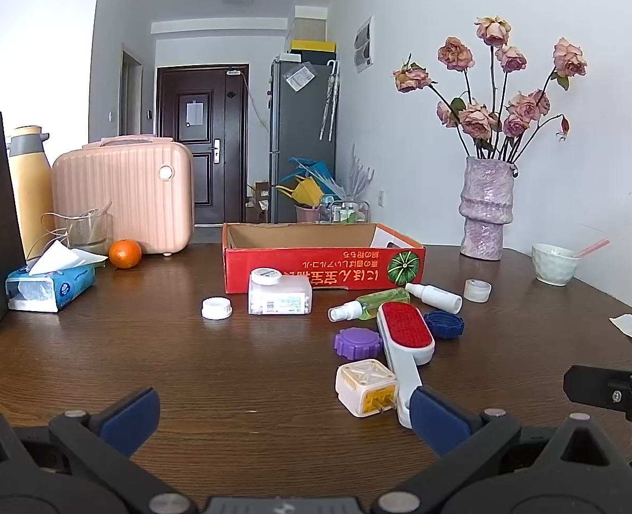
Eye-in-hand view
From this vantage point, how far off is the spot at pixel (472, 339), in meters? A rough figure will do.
The spot at pixel (472, 339) sits about 0.5m away.
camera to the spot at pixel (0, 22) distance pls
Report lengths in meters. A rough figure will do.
About 2.0m from the camera.
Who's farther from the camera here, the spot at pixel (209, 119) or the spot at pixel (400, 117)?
The spot at pixel (209, 119) is more distant.
